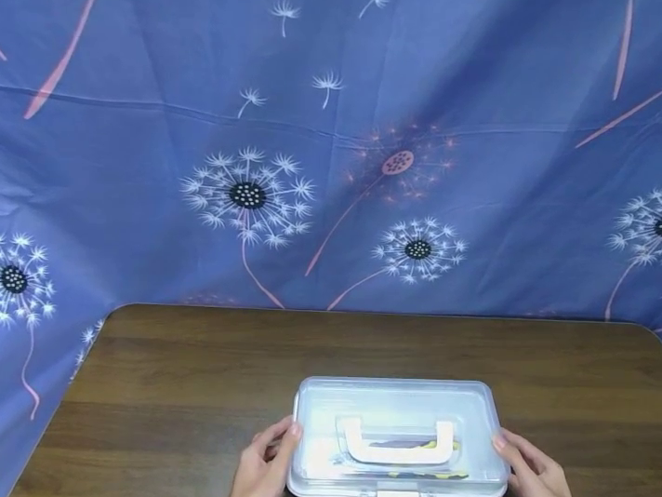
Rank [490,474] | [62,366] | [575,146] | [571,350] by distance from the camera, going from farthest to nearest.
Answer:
[571,350], [62,366], [575,146], [490,474]

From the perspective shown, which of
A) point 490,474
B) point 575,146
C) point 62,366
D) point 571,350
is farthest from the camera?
point 571,350

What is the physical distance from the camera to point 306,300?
2.591 feet

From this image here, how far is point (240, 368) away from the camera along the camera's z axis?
0.69 meters

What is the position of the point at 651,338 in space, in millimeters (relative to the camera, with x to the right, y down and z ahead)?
(596, 184, 770)

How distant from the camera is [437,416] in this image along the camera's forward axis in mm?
513

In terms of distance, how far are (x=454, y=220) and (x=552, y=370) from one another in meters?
0.34

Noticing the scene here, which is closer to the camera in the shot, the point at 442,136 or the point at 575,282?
the point at 442,136

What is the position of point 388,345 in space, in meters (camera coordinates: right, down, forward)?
(0.102, 0.189, 0.747)

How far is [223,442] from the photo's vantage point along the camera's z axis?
1.970 feet

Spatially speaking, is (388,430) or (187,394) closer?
(388,430)

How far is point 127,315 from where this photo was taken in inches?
32.82

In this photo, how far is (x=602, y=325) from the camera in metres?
0.80

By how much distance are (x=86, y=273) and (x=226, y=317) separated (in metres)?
0.24

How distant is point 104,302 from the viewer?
29.31 inches

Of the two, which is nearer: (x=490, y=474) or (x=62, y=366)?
(x=490, y=474)

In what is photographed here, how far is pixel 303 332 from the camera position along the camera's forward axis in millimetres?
772

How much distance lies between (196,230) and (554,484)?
588 mm

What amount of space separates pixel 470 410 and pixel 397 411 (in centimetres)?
9.3

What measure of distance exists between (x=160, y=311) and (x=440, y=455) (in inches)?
23.09

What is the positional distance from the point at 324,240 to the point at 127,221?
0.927 feet

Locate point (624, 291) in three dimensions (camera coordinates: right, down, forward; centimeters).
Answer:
(52.8, 8.5, 75.4)

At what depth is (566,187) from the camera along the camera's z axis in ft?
1.94
